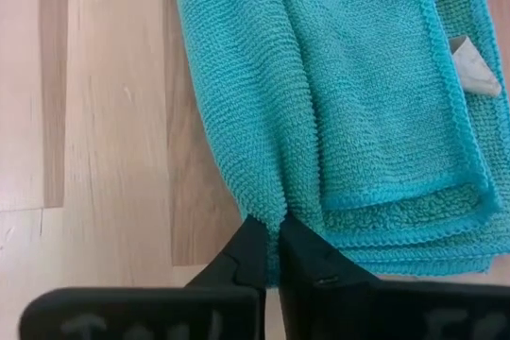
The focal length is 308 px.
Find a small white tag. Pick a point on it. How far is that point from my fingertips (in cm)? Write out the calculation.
Where the fingertips would meet: pixel (263, 223), depth ~ 10.9 cm
Small white tag: pixel (472, 63), depth ~ 11.1 cm
Forward = object depth - fingertip depth = 11.1 - 10.9 = 0.2 cm
Right of the fingertips ~ 7.7 cm
Down from the fingertips ~ -5.8 cm
Distance = sqrt(forward**2 + right**2 + down**2) = sqrt(0.2**2 + 7.7**2 + (-5.8)**2) = 9.6 cm
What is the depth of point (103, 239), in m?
0.118
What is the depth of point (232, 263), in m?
0.068
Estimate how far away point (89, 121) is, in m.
0.123
